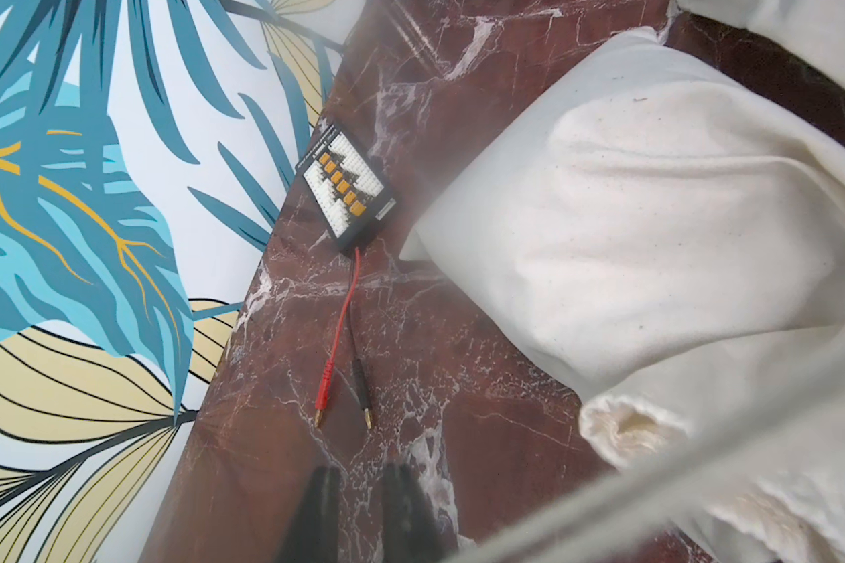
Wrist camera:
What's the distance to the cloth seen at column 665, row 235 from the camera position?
0.193 m
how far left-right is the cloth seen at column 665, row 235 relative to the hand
Right 0.131 m
